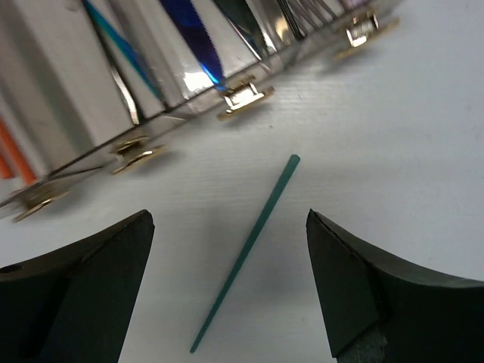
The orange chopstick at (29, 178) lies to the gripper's left.
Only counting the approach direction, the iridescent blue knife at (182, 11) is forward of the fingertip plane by 5.6 inches.
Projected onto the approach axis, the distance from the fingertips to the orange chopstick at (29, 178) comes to 2.6 inches.
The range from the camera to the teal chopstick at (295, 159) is 8.7 inches.
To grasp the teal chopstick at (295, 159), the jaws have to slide right.
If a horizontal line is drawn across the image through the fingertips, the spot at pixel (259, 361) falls below it.
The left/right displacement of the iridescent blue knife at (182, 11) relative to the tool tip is 1.4 inches left.
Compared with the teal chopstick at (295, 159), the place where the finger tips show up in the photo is lower.
